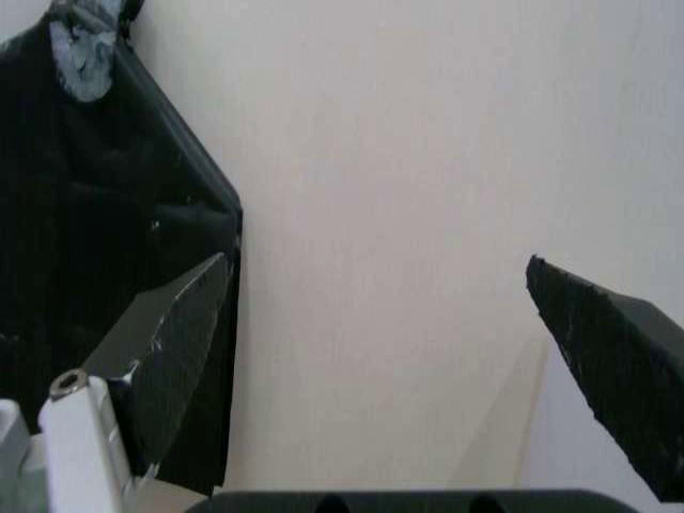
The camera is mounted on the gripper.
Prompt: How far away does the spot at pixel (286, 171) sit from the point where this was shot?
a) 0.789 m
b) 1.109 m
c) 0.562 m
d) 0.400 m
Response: d

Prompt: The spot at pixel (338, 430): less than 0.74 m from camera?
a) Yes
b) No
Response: a

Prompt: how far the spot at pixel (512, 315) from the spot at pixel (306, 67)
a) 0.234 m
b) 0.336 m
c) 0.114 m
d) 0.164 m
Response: b

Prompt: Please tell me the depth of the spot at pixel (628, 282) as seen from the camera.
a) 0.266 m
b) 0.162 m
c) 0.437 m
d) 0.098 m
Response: c

